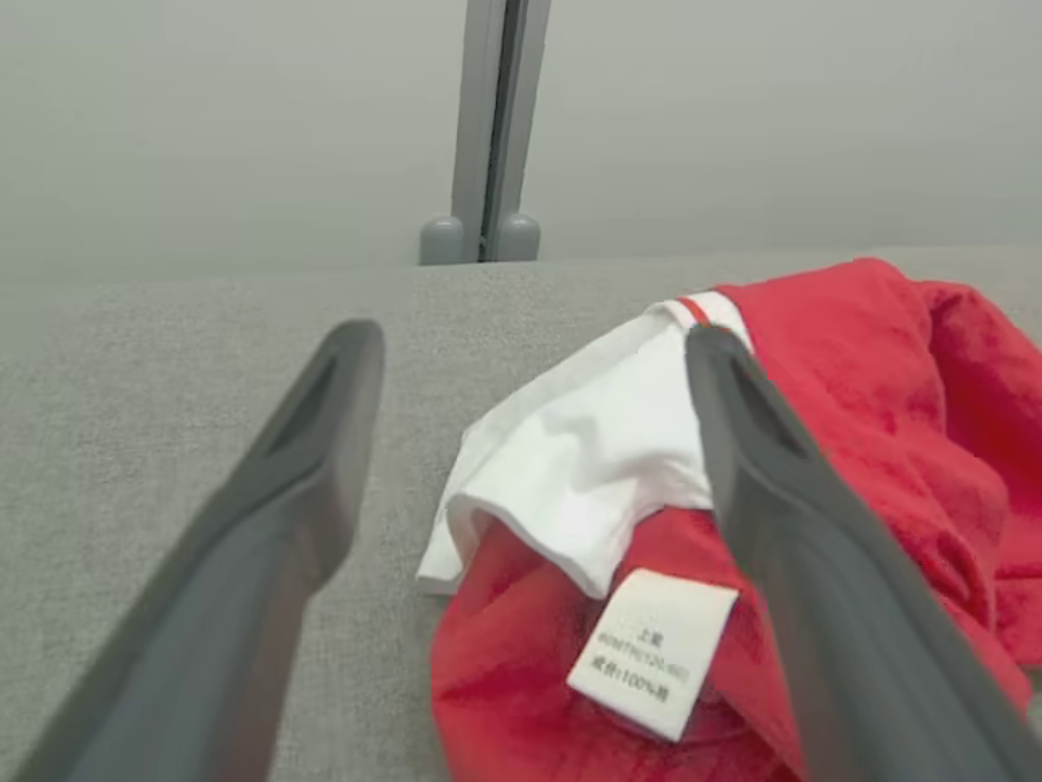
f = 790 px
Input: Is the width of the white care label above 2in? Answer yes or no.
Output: No
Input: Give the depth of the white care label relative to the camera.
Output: 6.3in
